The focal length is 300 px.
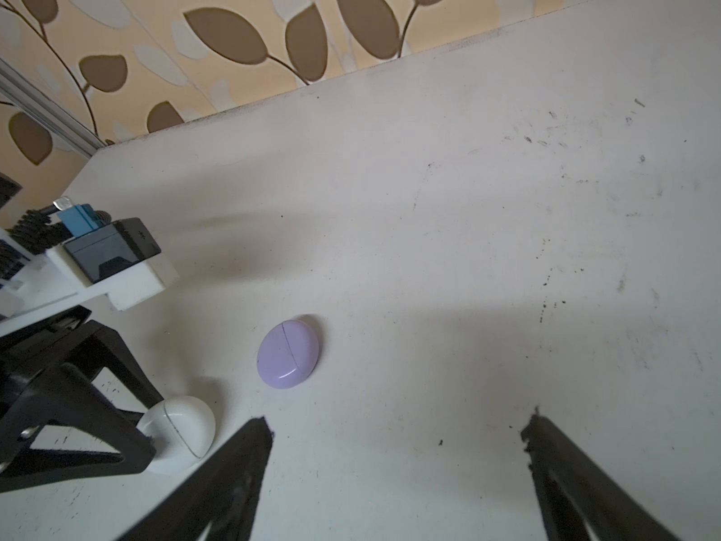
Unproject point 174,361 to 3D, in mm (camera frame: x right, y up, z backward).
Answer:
(-171, -79, -311)

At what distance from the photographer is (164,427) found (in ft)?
0.770

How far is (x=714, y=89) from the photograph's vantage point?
0.222 metres

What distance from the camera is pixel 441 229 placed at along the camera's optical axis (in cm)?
26.3

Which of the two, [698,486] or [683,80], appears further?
[683,80]

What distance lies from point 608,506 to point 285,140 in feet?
1.511

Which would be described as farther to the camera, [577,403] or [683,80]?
[683,80]

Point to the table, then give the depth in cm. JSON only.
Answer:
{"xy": [515, 235], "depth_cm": 23.3}

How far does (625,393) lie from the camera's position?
0.160m

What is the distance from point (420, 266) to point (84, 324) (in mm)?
248

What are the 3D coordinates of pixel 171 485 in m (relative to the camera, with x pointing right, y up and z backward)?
(-0.139, -0.150, -0.251)

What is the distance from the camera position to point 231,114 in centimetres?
54.4

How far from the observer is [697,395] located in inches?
5.75

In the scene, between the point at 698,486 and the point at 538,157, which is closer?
the point at 698,486

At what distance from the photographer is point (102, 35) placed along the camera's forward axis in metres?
0.530

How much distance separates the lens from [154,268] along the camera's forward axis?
203mm

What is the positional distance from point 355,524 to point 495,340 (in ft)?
0.452

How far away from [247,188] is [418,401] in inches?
13.07
